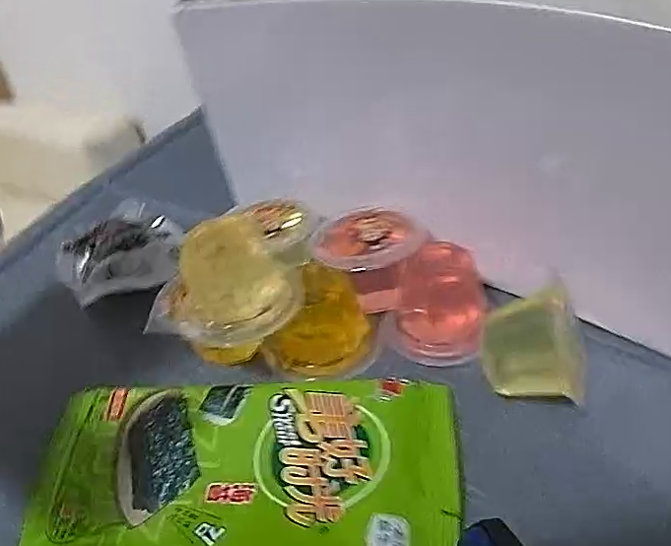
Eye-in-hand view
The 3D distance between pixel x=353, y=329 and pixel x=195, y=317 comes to 0.061 m.
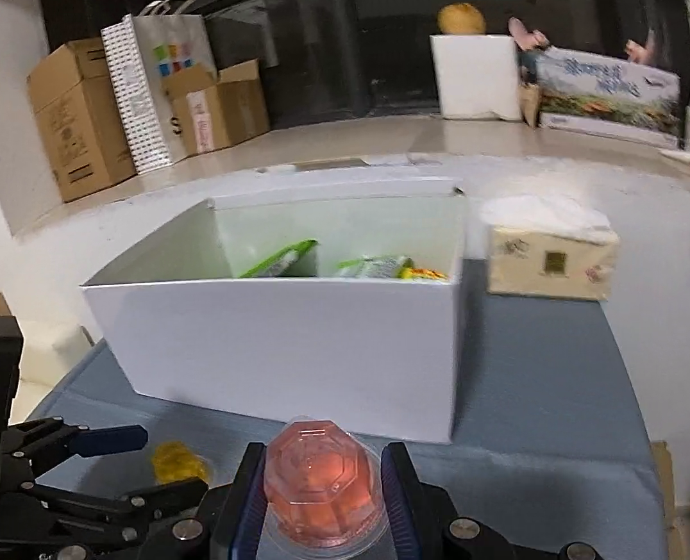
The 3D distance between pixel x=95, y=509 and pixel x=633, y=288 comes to 0.569 m.
